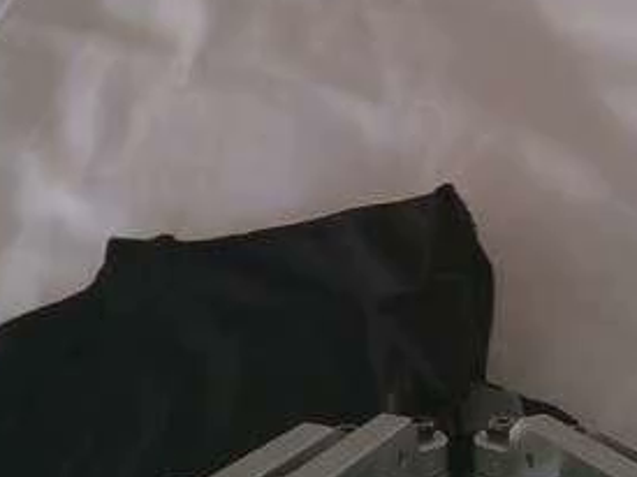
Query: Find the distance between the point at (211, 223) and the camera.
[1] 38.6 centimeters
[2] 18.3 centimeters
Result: [1] 38.6 centimeters
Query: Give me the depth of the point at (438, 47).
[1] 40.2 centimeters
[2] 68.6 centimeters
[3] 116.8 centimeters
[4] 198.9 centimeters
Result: [1] 40.2 centimeters
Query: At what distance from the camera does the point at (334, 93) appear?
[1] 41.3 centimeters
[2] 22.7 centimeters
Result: [1] 41.3 centimeters
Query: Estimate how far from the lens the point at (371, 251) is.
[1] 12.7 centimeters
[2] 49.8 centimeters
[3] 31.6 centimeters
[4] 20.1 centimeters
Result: [3] 31.6 centimeters
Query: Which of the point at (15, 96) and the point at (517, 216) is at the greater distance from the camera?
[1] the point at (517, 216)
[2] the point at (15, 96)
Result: [2] the point at (15, 96)
